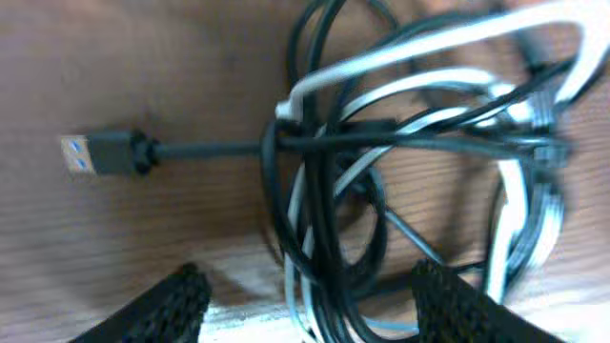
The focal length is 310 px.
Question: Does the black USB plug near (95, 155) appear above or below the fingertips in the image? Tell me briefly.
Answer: In the image, the black USB plug near (95, 155) is above the fingertips.

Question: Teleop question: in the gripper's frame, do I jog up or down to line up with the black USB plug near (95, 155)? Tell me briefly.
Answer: Shift up.

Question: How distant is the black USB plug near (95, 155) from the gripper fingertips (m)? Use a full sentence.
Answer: From the fingertips, the distance to the black USB plug near (95, 155) comes to 0.082 m.

